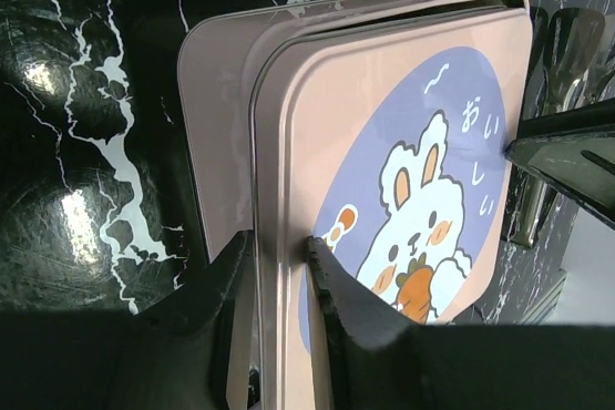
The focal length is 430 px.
Question: In the displayed image, does the cartoon rabbit at pixel x=414, y=266 lie down or up relative to the lid at pixel x=386, y=125?
Answer: down

Question: Is the cartoon rabbit at pixel x=414, y=266 located right or left of the gripper in the camera view?
Answer: right

Question: Horizontally in the image, which side of the gripper is the lid at pixel x=386, y=125 on?
Answer: right

